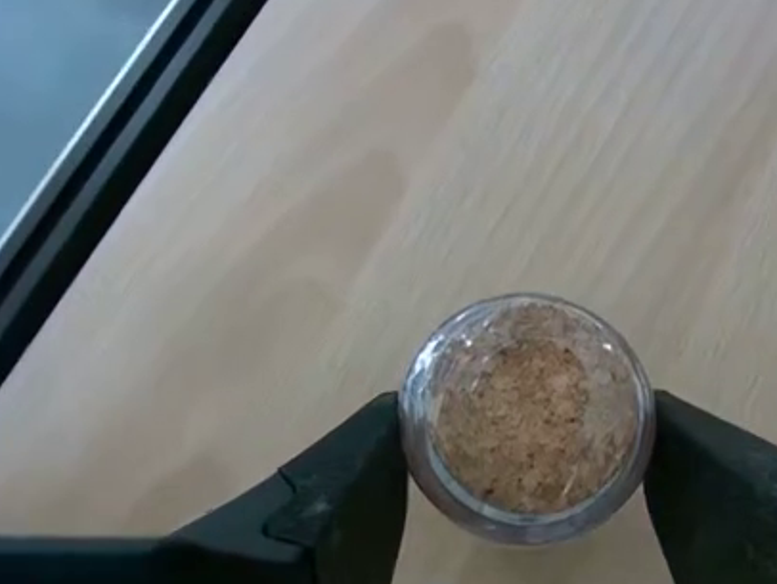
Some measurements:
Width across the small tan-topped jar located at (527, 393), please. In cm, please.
4 centimetres or so.

